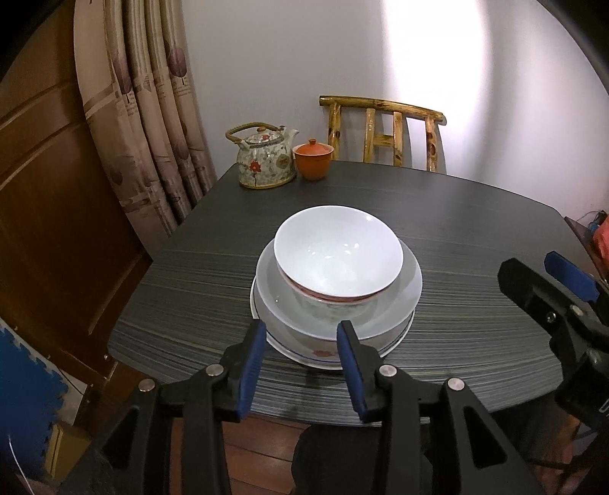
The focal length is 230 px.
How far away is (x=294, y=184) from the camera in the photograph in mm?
477

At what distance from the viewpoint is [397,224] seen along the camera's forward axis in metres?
0.368

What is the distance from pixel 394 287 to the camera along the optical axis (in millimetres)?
192

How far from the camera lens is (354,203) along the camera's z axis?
1.361ft

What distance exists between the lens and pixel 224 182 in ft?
1.683

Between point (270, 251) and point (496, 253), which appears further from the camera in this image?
point (496, 253)

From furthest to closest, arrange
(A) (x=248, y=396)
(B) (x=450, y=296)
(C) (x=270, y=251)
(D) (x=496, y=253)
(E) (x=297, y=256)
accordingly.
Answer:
(D) (x=496, y=253)
(B) (x=450, y=296)
(C) (x=270, y=251)
(E) (x=297, y=256)
(A) (x=248, y=396)

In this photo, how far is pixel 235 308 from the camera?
27.0 cm

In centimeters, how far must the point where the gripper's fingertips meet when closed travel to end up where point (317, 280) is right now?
5.6

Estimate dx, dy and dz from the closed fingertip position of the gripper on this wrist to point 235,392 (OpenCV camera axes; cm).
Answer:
(-2.1, 0.9, -6.2)

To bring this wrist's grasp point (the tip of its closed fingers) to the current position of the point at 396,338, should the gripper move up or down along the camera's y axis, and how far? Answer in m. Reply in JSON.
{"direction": "down", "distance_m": 0.033}

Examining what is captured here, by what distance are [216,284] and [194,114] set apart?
0.751m

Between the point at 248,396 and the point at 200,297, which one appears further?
the point at 200,297

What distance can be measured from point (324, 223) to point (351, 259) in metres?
0.046

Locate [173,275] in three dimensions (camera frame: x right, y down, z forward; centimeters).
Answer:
(-18.7, 1.8, 31.4)

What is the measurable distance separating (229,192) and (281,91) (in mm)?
436

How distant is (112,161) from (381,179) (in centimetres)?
80.0

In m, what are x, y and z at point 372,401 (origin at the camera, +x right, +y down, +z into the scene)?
(0.024, 0.045, 0.064)

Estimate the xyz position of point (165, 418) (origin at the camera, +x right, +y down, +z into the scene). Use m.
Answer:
(-0.046, 0.054, 0.058)

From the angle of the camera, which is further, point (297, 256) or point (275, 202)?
point (275, 202)

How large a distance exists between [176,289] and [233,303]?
9.2 centimetres

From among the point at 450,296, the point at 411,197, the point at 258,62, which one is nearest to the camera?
the point at 450,296

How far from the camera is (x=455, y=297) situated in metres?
0.260

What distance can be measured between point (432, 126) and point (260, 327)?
2.427 ft

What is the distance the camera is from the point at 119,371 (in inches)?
26.48

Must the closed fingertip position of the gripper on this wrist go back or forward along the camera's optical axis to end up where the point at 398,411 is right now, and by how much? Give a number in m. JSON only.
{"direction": "back", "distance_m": 0.077}

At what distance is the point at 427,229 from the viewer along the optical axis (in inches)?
14.10
